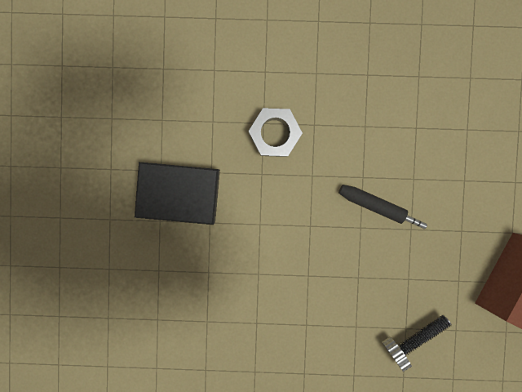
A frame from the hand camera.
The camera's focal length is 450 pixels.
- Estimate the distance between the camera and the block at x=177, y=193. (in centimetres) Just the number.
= 24.4
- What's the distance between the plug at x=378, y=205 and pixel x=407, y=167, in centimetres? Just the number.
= 3.0
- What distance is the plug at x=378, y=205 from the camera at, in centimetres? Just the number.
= 25.5
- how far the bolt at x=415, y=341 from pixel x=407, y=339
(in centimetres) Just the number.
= 1.3
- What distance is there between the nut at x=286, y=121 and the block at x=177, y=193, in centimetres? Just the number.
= 7.1
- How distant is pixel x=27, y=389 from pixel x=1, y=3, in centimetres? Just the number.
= 22.7
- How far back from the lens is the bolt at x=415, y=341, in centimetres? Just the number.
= 25.6
